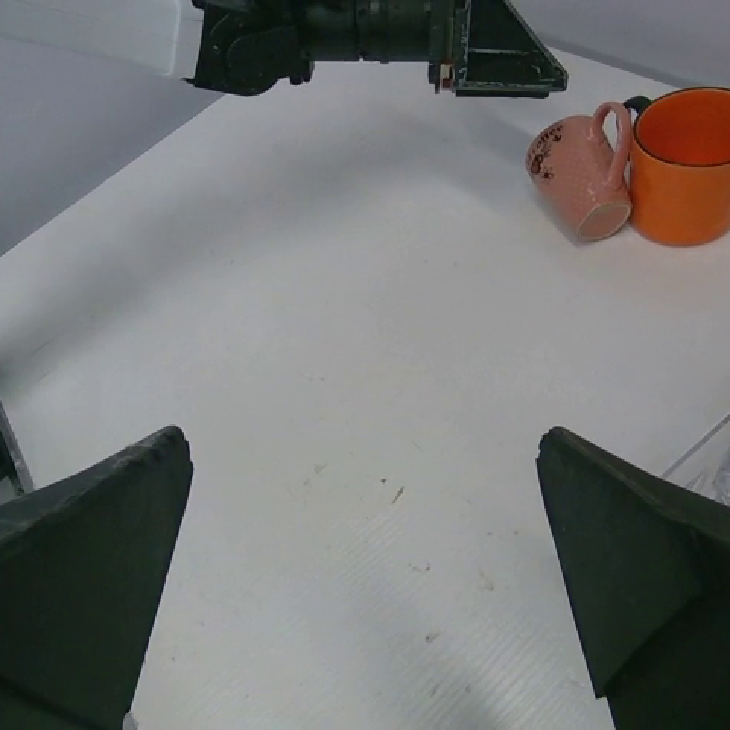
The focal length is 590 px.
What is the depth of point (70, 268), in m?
0.689
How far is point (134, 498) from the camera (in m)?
0.113
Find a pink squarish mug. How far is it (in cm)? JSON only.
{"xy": [575, 168], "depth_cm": 46.9}
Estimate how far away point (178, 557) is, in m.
0.449
